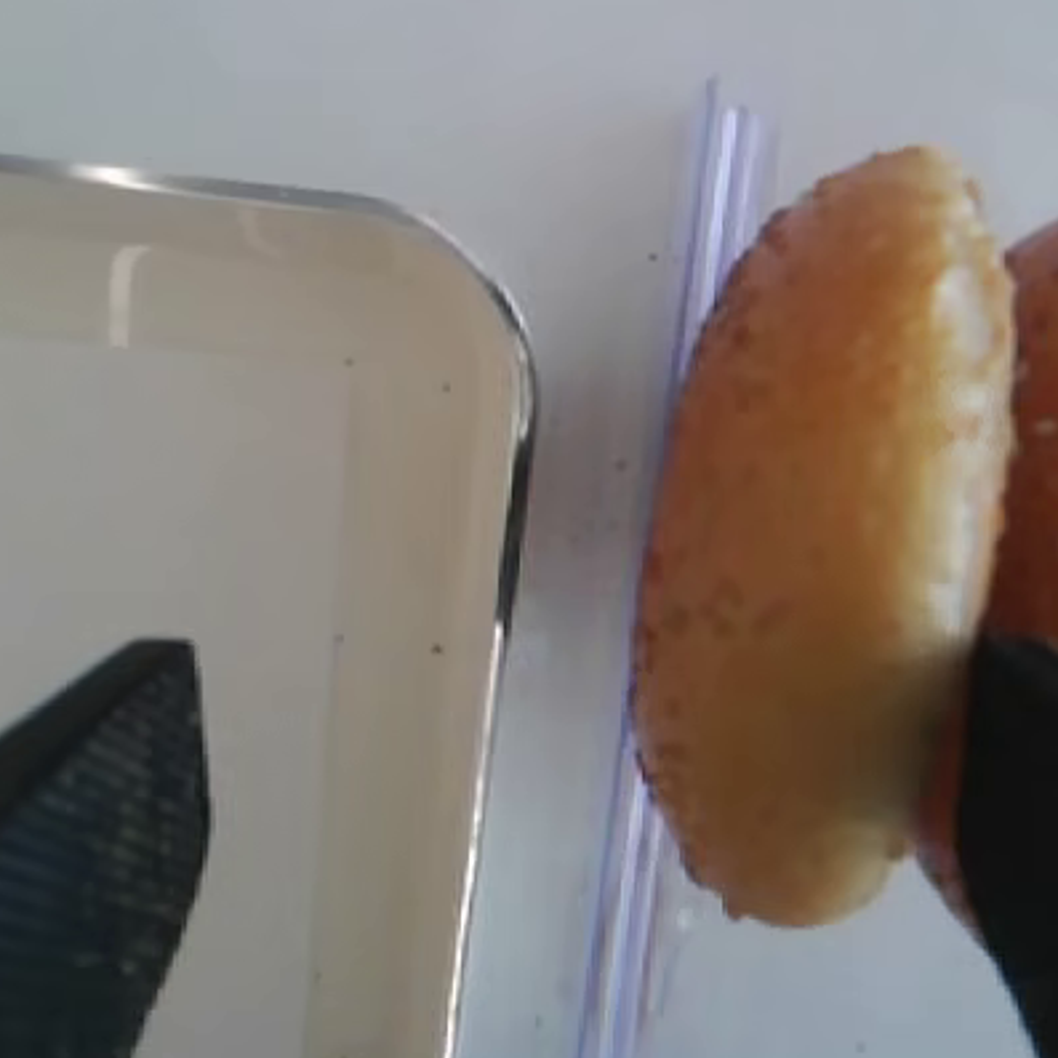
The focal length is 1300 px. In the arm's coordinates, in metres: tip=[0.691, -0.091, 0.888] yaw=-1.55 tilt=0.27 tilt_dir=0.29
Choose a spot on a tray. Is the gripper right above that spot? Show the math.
Tray: pixel (489, 656)
Going straight down, the gripper lands at: (618, 545)
Error right in the image ≈ -0.021 m
Error up in the image ≈ -0.019 m
Image right, in the arm's axes = (cos(yaw), sin(yaw)) = (cos(-1.55), sin(-1.55)) = (0.021, -1.000)
Image up, in the arm's axes = (-sin(yaw), cos(yaw)) = (1.000, 0.021)
Move = error right × image right + error up × image up = -0.021 × (0.021, -1.000) + (-0.019) × (1.000, 0.021) = (-0.019, 0.021) m
Target = tip + move = (0.691, -0.091) + (-0.019, 0.021) = (0.672, -0.070) m
Distance to move = √((-0.019)² + 0.021²) = 0.028 m
Lined up (within 0.02 m)? 0.028 ≥ 0.02, so no
